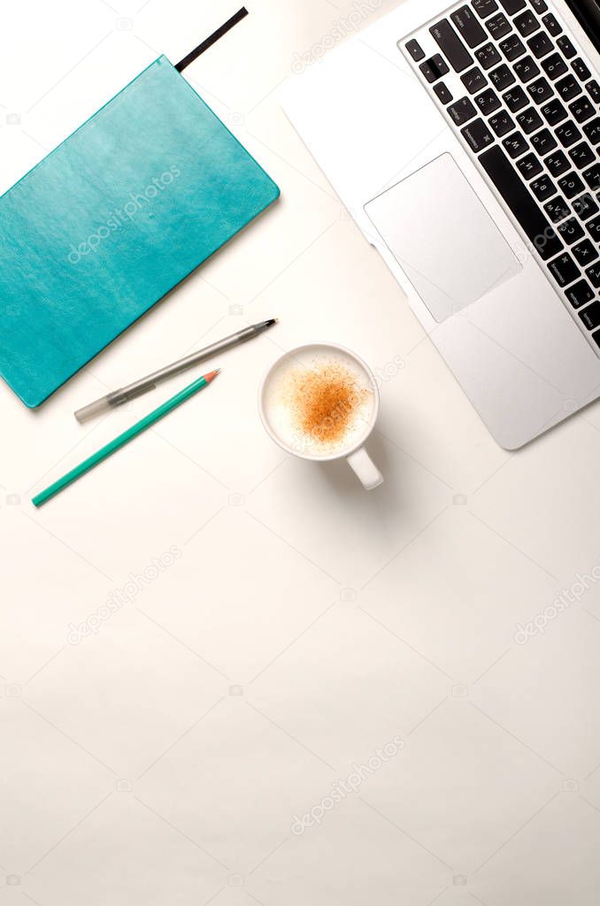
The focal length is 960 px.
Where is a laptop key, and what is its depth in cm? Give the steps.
Location: (520, 202)
Edge pixels: (488, 149), (554, 255)
Apparent span = √((554 − 488)² + (255 − 149)²) = 125 px
Physical span ≈ 9.1 cm
Depth = focal length × physical span ÷ apparent span = 960 × 9.1 ÷ 125 = 69.9 cm
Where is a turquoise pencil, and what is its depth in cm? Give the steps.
Location: (122, 440)
Edge pixels: (34, 504), (217, 371)
Apparent span = √((217 − 34)² + (504 − 371)²) = 226 px
Physical span ≈ 17.8 cm
Depth = focal length × physical span ÷ apparent span = 960 × 17.8 ÷ 226 = 75.6 cm
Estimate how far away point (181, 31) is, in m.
0.74
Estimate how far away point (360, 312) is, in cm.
74.6
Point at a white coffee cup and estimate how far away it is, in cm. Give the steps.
Location: (303, 441)
Edge pixels: (282, 357), (380, 484)
Apparent span = √((380 − 282)² + (484 − 357)²) = 160 px
Physical span ≈ 11.7 cm
Depth = focal length × physical span ÷ apparent span = 960 × 11.7 ÷ 160 = 70.2 cm
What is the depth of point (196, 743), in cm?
76.4
